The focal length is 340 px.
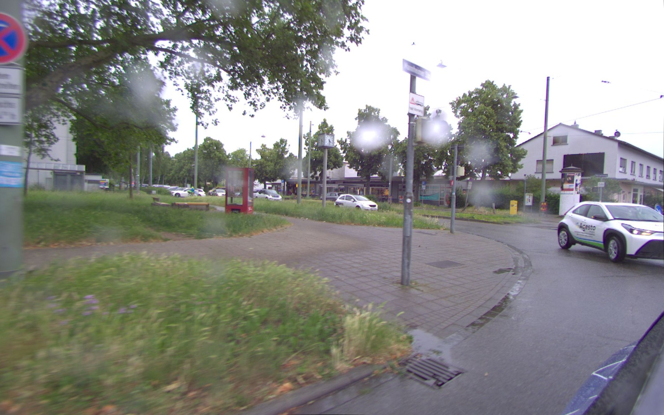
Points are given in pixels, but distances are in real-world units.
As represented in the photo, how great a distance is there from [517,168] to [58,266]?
37093mm

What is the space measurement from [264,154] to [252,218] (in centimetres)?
6263

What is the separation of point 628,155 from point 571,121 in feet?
20.2

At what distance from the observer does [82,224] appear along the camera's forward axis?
807cm

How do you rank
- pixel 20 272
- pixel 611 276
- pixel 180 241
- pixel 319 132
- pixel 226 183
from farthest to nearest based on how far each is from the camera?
pixel 319 132 > pixel 226 183 > pixel 180 241 > pixel 611 276 > pixel 20 272

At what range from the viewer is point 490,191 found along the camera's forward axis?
38605 millimetres

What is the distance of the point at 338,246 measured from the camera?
9.09 metres

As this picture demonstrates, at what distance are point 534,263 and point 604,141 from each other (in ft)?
115

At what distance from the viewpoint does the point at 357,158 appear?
45.7 m

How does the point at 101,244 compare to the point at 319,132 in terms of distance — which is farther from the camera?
the point at 319,132

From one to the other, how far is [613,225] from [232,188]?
13.4 metres

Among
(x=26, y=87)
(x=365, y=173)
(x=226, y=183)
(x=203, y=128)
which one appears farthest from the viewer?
(x=365, y=173)

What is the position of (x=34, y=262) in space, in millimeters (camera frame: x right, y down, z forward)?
(-4995, 962, 5857)

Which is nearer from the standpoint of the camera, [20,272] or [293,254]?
[20,272]

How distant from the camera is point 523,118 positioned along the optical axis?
32749mm

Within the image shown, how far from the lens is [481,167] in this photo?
122ft

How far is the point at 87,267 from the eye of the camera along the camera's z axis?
4484 mm

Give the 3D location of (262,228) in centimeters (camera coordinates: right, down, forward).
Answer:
(-211, 77, 1110)

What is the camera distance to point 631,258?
854 cm

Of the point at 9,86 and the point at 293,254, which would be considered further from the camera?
the point at 293,254

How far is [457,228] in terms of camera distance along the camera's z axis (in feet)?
54.0

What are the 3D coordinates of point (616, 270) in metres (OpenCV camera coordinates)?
(6.43, 1.43, 7.65)

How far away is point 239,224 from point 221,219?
618mm
